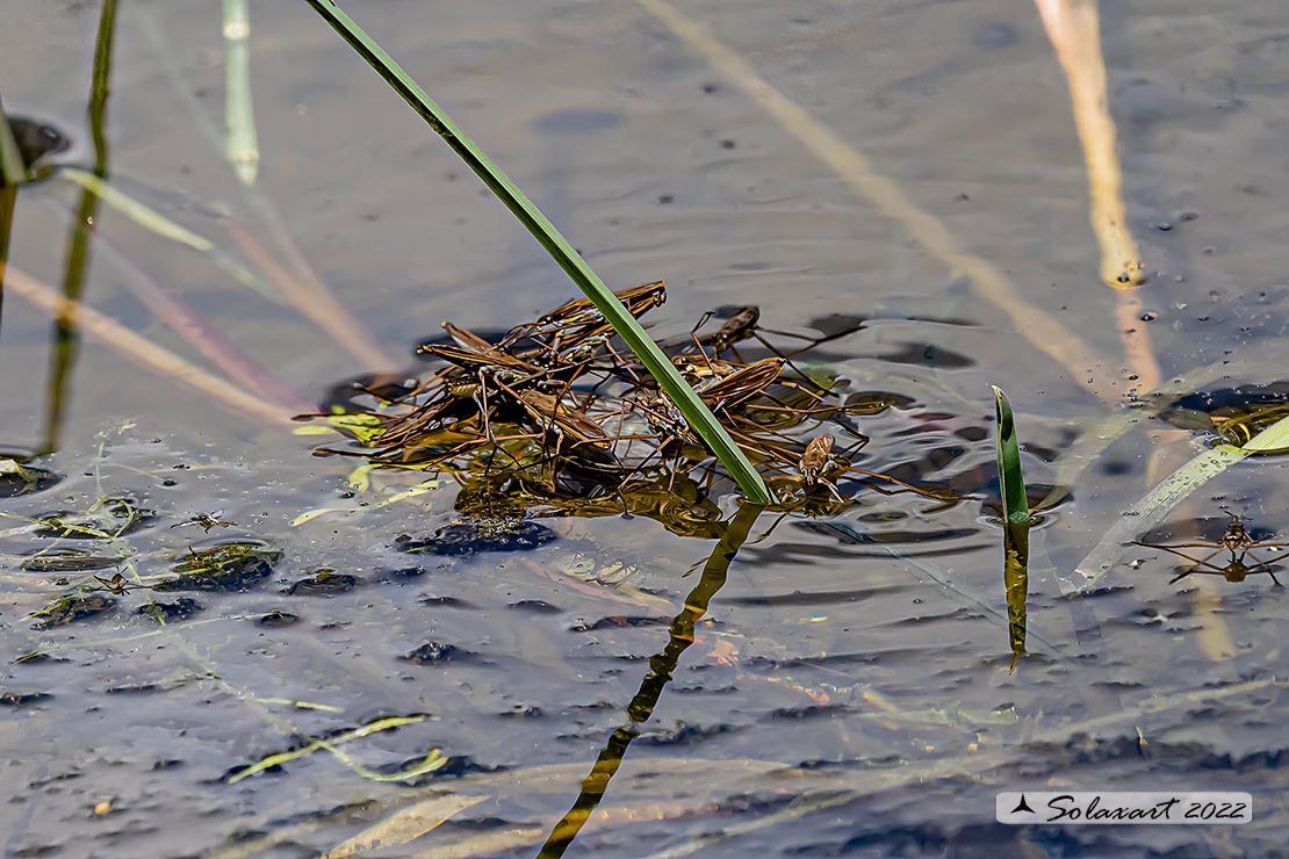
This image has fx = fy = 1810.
What's the distance from my viewpoint to the bent green leaf blade near (1009, 462) (centimetres)?
Answer: 20.5 centimeters.
